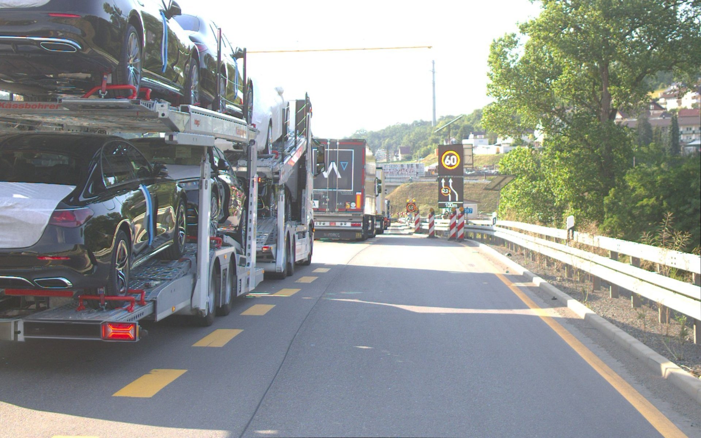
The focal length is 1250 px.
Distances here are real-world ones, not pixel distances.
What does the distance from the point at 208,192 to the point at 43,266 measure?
3.67m

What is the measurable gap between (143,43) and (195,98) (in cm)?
274

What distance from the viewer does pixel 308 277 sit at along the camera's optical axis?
2376 cm

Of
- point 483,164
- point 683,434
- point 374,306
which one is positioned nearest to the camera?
point 683,434

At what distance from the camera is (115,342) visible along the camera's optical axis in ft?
32.5

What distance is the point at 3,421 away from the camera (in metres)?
8.31

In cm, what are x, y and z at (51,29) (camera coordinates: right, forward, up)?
(-226, 950, 140)

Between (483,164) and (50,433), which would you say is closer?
(50,433)

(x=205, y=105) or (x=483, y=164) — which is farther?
(x=483, y=164)

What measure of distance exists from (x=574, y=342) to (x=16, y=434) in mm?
7164

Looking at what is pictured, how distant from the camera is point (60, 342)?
9.83 metres

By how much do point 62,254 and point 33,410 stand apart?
1.43 m

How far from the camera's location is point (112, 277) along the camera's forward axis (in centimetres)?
1160

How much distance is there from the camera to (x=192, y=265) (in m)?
13.4

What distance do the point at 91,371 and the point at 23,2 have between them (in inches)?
116

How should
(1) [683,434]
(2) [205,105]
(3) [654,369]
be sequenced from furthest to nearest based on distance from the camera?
(2) [205,105]
(3) [654,369]
(1) [683,434]

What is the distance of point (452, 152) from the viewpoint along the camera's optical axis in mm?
67109

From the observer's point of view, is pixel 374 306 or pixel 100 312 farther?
pixel 374 306

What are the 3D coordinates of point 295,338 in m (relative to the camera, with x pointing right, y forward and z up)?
(-0.57, 13.46, -1.33)

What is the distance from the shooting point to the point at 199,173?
49.7 feet

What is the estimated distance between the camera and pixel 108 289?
409 inches

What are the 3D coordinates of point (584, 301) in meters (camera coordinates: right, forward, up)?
(3.38, 17.89, -1.24)

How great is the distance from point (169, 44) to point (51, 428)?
500 cm
